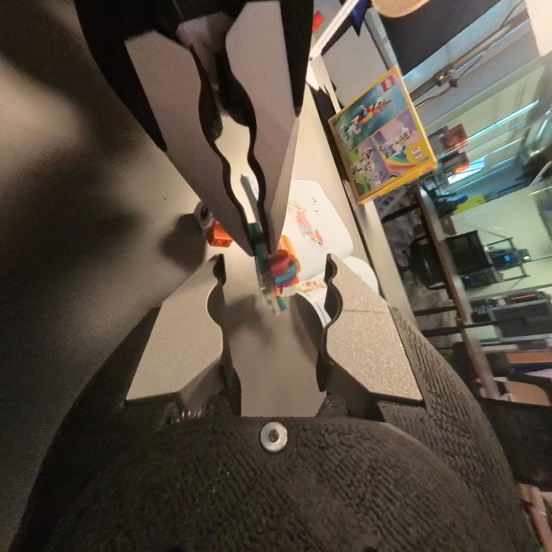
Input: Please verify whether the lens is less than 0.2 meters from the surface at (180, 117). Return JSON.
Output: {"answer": true}
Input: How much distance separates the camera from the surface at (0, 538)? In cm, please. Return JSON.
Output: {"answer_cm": 7.9}
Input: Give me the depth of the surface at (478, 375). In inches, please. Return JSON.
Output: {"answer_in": 66.4}
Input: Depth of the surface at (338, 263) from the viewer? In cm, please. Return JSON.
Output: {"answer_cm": 12.1}
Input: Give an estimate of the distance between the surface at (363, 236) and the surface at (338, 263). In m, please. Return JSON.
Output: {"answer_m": 0.364}
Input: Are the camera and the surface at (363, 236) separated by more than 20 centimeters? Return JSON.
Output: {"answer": true}
